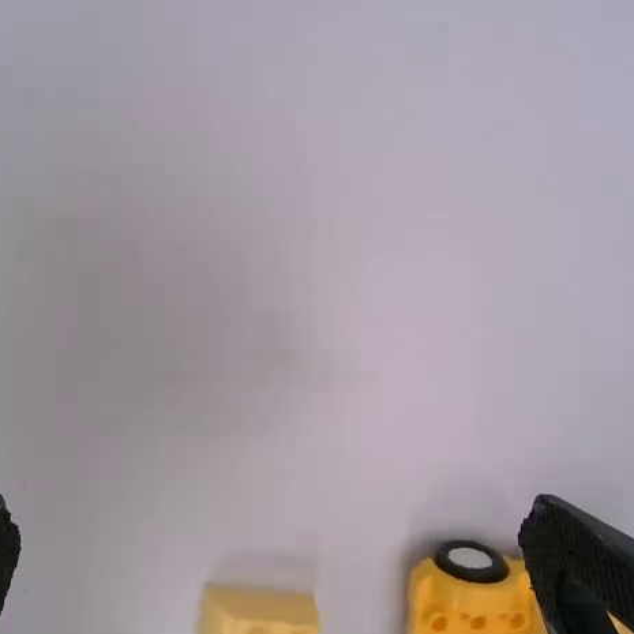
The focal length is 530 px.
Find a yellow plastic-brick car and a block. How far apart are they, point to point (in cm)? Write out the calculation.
Yellow plastic-brick car: at (472, 599), depth: about 20.2 cm
Block: at (244, 621), depth: about 20.8 cm
Offset in the image plane: about 8.8 cm
Depth offset = 20.8 - 20.2 = 0.6 cm
Total distance = sqrt(offset in the image plane^2 + depth offset^2) = sqrt(8.8^2 + 0.6^2) = 8.8 cm
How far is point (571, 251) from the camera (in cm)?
21.9
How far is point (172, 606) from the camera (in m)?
0.23
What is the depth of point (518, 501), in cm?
23.0
